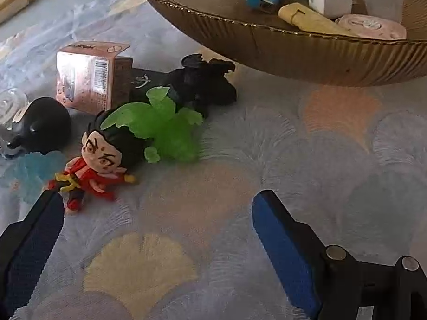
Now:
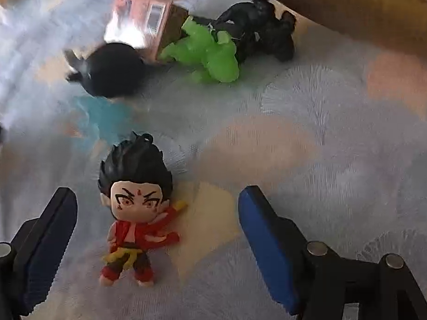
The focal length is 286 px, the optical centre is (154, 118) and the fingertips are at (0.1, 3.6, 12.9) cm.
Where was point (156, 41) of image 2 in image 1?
[106, 100]
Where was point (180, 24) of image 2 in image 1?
[128, 82]
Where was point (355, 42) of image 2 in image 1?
[289, 80]
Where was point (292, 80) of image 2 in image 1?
[228, 124]
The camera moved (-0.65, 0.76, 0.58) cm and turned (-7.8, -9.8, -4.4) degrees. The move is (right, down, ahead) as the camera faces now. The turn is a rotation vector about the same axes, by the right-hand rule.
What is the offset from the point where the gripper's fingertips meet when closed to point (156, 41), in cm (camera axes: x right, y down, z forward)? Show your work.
Match in image 1: (106, 100)
Lens distortion: too large to triangulate
Depth ≈ 16.9 cm
Right of the camera = (x − centre x) × depth / focal length = (156 − 154) × 16.9 / 286 = 0.1 cm
Down from the camera = (y − centre y) × depth / focal length = (41 − 118) × 16.9 / 286 = -4.5 cm
From the fingertips = (right, down, depth) − fingertips = (0.1, -4.5, 16.9) − (0.1, 3.6, 12.9) = (0.0, -8.1, 4.0) cm
If I closed now, would that point be between the fingertips? no
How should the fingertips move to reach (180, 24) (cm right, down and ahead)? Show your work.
Match in image 1: (128, 82)
Lens distortion: too large to triangulate
Depth ≈ 17.1 cm
Right of the camera ≈ 1.6 cm
Down from the camera ≈ -5.8 cm
From the fingertips = (right, down, depth) − fingertips = (1.6, -5.8, 17.1) − (0.1, 3.6, 12.9) = (1.5, -9.4, 4.2) cm
If I closed now, would that point be between the fingertips? no
